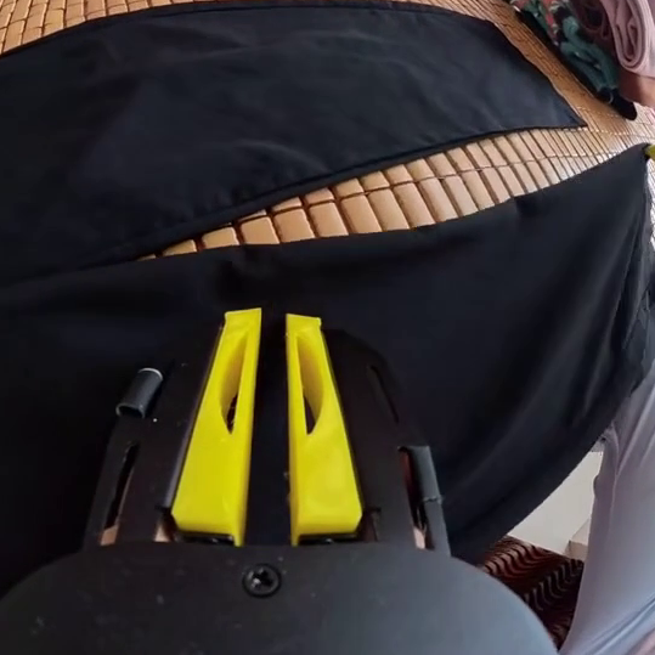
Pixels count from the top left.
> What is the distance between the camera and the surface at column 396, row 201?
0.250 m, roughly.
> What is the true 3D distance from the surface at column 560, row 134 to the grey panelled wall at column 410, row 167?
I can't find the grey panelled wall in this picture.
